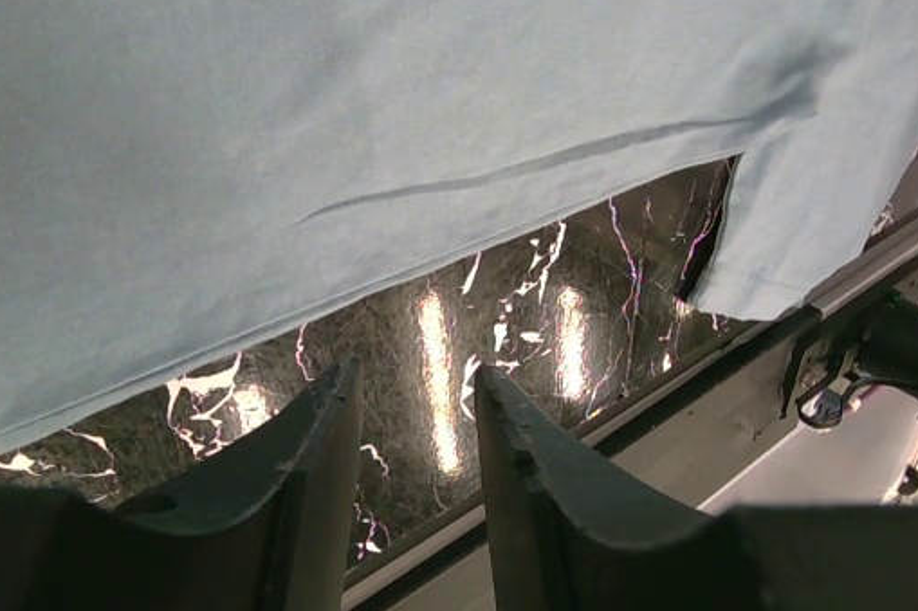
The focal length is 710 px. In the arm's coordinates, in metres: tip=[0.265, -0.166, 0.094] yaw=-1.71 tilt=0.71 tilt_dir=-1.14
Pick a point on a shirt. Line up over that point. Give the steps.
Shirt: at (298, 63)
Going straight down, the gripper lands at: (256, 238)
Error right in the image ≈ 0.016 m
Error up in the image ≈ 0.049 m
Image right, in the arm's axes = (cos(yaw), sin(yaw)) = (cos(-1.71), sin(-1.71)) = (-0.139, -0.990)
Image up, in the arm's axes = (-sin(yaw), cos(yaw)) = (0.990, -0.139)
Move = error right × image right + error up × image up = 0.016 × (-0.139, -0.990) + 0.049 × (0.990, -0.139) = (0.046, -0.023) m
New position = tip + move = (0.265, -0.166) + (0.046, -0.023) = (0.311, -0.189) m
Length of the move = √(0.046² + (-0.023)²) = 0.051 m
Lined up to begin with (within 0.02 m)? 0.051 ≥ 0.02, so no
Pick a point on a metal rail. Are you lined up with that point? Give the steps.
Metal rail: at (785, 370)
Going straight down, the gripper lands at: (256, 238)
Error right in the image ≈ 0.375 m
Error up in the image ≈ -0.201 m
Image right, in the arm's axes = (cos(yaw), sin(yaw)) = (cos(-1.71), sin(-1.71)) = (-0.139, -0.990)
Image up, in the arm's axes = (-sin(yaw), cos(yaw)) = (0.990, -0.139)
Move = error right × image right + error up × image up = 0.375 × (-0.139, -0.990) + (-0.201) × (0.990, -0.139) = (-0.251, -0.343) m
New position = tip + move = (0.265, -0.166) + (-0.251, -0.343) = (0.014, -0.509) m
Length of the move = √((-0.251)² + (-0.343)²) = 0.425 m
Lined up (within 0.02 m)? 0.425 ≥ 0.02, so no
